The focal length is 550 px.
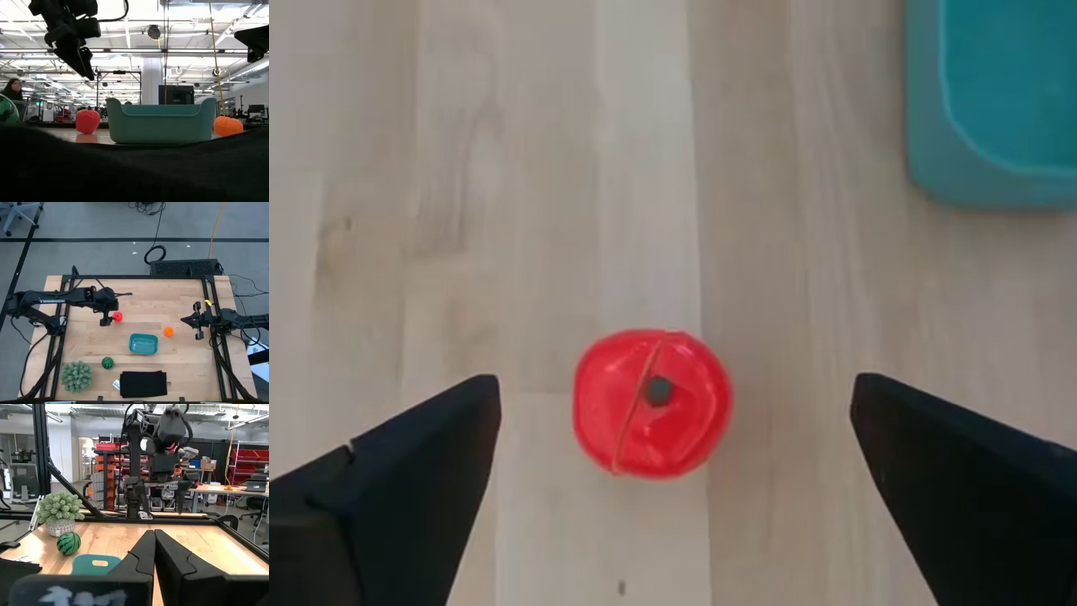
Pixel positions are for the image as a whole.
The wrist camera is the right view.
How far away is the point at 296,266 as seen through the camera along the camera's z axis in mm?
246

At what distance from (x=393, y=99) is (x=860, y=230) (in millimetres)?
229

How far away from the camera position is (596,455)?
0.192m

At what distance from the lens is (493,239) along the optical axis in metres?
0.245

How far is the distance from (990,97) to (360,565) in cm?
28.3

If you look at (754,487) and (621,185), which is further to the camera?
(621,185)

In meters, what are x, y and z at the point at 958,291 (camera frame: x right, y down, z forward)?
(0.118, -0.004, 0.235)

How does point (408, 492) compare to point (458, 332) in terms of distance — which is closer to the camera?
point (408, 492)

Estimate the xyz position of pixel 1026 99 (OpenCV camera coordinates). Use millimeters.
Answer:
(152, -88, 247)

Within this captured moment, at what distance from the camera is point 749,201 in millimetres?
244

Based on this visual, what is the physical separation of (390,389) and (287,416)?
51mm

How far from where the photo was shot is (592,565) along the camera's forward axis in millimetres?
222

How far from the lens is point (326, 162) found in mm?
254

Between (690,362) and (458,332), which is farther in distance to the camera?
(458,332)

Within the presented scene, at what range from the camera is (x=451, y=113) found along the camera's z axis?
25.6cm

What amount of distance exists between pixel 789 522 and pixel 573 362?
4.35 inches

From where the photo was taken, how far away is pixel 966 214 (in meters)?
0.240

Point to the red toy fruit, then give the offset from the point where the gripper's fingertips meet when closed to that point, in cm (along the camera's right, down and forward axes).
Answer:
(653,401), offset (-0.9, 1.4, 7.7)
